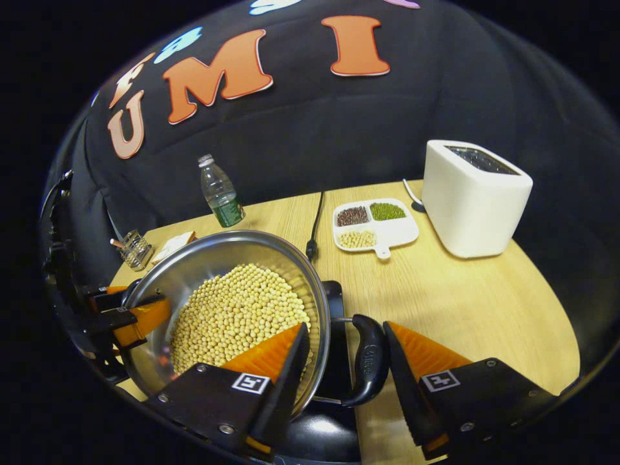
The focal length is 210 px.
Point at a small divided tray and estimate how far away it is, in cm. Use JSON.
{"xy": [396, 231], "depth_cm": 35.6}
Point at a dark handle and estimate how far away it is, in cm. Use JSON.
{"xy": [371, 367], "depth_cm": 10.7}
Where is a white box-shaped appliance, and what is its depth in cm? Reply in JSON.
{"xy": [477, 188], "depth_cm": 21.0}
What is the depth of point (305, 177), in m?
0.595
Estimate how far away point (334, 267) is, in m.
0.325
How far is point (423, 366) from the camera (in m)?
0.085
